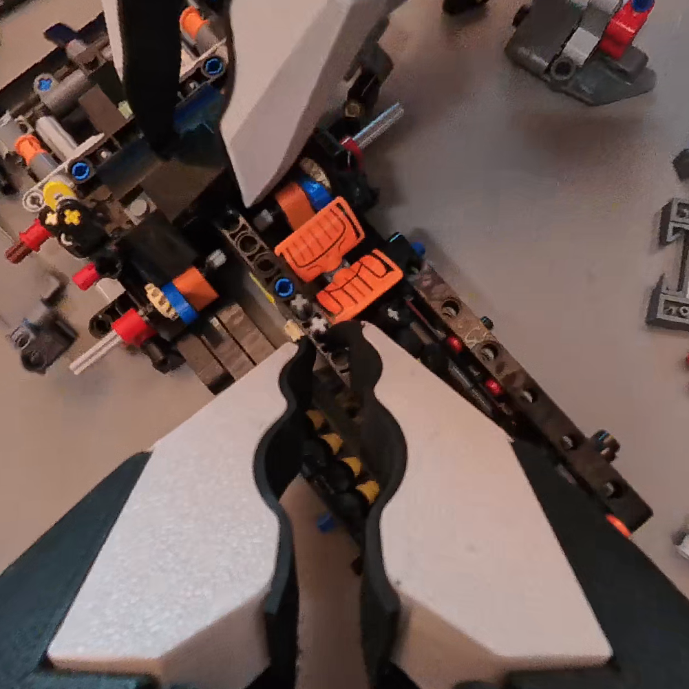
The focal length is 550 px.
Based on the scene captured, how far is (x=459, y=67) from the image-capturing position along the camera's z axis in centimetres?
20.5

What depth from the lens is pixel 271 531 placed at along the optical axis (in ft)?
0.250

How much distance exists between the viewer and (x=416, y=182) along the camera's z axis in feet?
0.640

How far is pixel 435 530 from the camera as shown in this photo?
77 millimetres

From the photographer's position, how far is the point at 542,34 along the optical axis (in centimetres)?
19.2

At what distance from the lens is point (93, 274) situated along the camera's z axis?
16.0 cm

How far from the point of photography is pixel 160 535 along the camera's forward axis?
0.247ft
